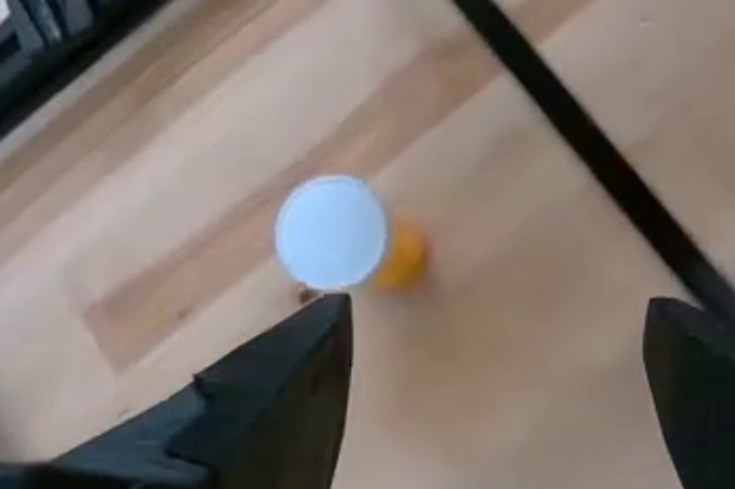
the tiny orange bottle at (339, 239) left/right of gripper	Left
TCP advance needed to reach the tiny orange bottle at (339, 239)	1.9 in
